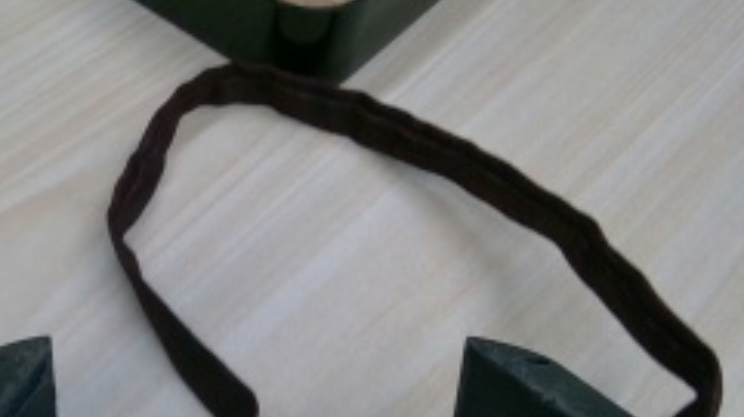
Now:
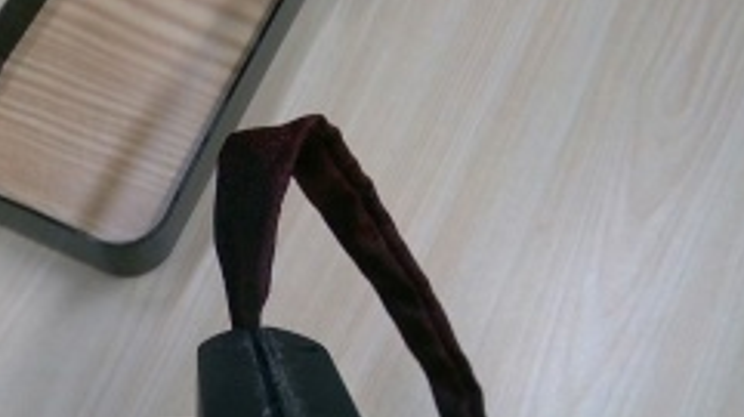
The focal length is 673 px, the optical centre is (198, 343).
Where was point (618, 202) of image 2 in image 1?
out of view
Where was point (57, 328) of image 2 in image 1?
[189, 121]
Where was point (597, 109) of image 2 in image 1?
out of view
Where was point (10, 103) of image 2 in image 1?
out of view
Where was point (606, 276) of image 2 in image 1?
out of view
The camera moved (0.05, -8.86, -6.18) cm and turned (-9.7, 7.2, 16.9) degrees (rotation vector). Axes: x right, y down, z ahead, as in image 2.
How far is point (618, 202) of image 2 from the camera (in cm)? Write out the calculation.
Match in image 1: out of view, so can't triangulate
Depth ~ 26.1 cm
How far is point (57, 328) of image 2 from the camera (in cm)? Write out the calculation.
Match in image 1: (189, 121)
Lens distortion: small
Corrected for the turn = (189, 121) rotated by (9.7, -7.2, -16.9) degrees = (13, 9)
Shift in y = 9 - 328 = -319 px
Pixels from centre = 9 - 343 = -334 px
Depth = (focal length * move down - pixels from centre * move ahead) / shift = (673 * (-8.86) - (-334) * (-6.18)) / (-319) = (-5962.78 - 2064.12) / (-319) = -8026.9 / (-319) = 25.2 cm
